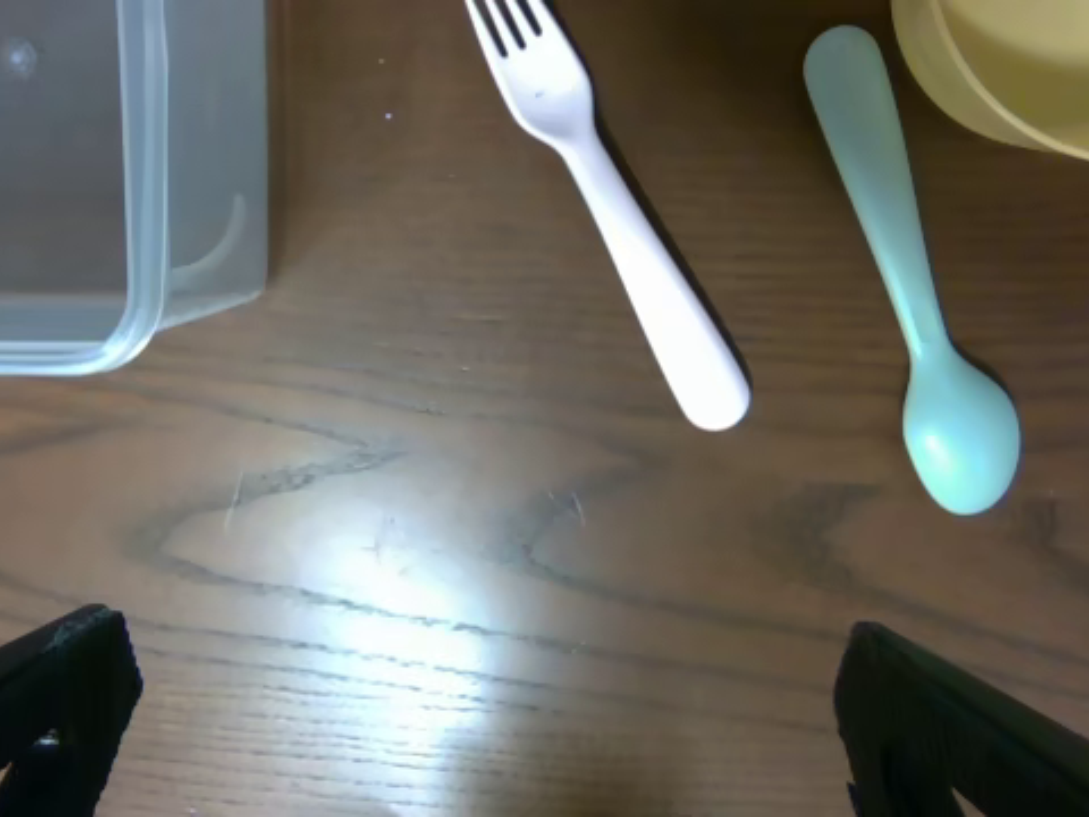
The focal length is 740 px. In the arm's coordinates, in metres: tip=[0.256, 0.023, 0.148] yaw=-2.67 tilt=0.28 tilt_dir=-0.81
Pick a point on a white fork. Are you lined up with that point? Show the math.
White fork: pixel (538, 71)
Going straight down, the gripper lands at: (516, 432)
Gap right in the image ≈ 0.006 m
Gap up in the image ≈ 0.116 m
Image right, in the arm's axes = (cos(yaw), sin(yaw)) = (cos(-2.67), sin(-2.67)) = (-0.891, -0.454)
Image up, in the arm's axes = (-sin(yaw), cos(yaw)) = (0.454, -0.891)
Move = gap right × image right + gap up × image up = 0.006 × (-0.891, -0.454) + 0.116 × (0.454, -0.891) = (0.047, -0.106) m
Goal = tip + move = (0.256, 0.023) + (0.047, -0.106) = (0.303, -0.083) m
Length of the move = √(0.047² + (-0.106)²) = 0.116 m
Lined up (within 0.02 m)? 0.116 ≥ 0.02, so no
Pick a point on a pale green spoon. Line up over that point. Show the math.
Pale green spoon: pixel (963, 423)
Going straight down, the gripper lands at: (516, 432)
Gap right in the image ≈ 0.141 m
Gap up in the image ≈ 0.008 m
Image right, in the arm's axes = (cos(yaw), sin(yaw)) = (cos(-2.67), sin(-2.67)) = (-0.891, -0.454)
Image up, in the arm's axes = (-sin(yaw), cos(yaw)) = (0.454, -0.891)
Move = gap right × image right + gap up × image up = 0.141 × (-0.891, -0.454) + 0.008 × (0.454, -0.891) = (-0.122, -0.071) m
Goal = tip + move = (0.256, 0.023) + (-0.122, -0.071) = (0.134, -0.048) m
Length of the move = √((-0.122)² + (-0.071)²) = 0.141 m
Lined up already (within 0.02 m)? 0.141 ≥ 0.02, so no
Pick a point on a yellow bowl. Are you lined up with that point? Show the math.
Yellow bowl: pixel (1067, 78)
Going straight down, the gripper lands at: (516, 432)
Gap right in the image ≈ 0.161 m
Gap up in the image ≈ 0.111 m
Image right, in the arm's axes = (cos(yaw), sin(yaw)) = (cos(-2.67), sin(-2.67)) = (-0.891, -0.454)
Image up, in the arm's axes = (-sin(yaw), cos(yaw)) = (0.454, -0.891)
Move = gap right × image right + gap up × image up = 0.161 × (-0.891, -0.454) + 0.111 × (0.454, -0.891) = (-0.093, -0.172) m
Goal = tip + move = (0.256, 0.023) + (-0.093, -0.172) = (0.163, -0.149) m
Length of the move = √((-0.093)² + (-0.172)²) = 0.196 m
Lined up (within 0.02 m)? 0.196 ≥ 0.02, so no
